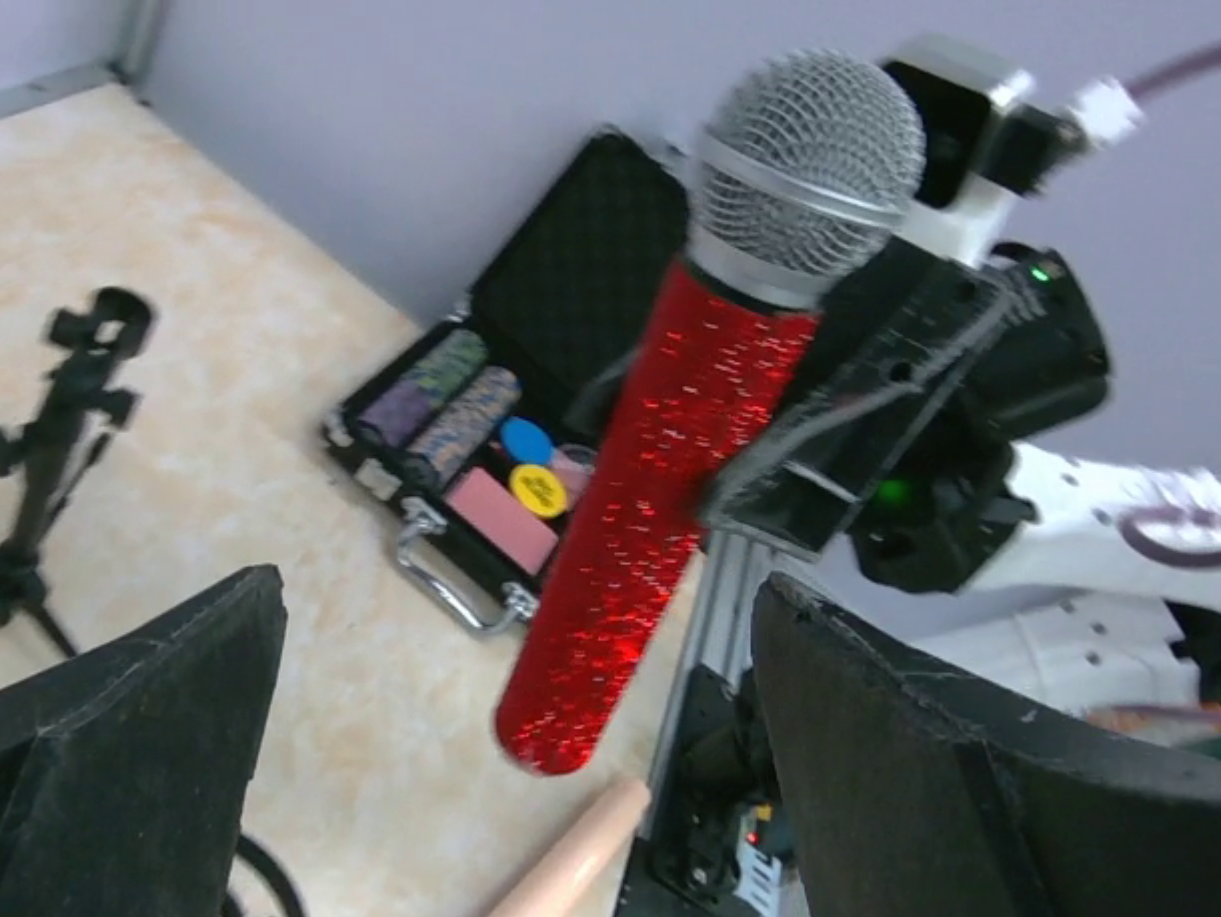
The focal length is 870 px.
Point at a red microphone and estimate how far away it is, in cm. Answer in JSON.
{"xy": [809, 151], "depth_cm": 18.1}
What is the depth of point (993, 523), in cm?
38.2
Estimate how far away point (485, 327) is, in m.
0.791
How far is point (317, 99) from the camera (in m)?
0.793
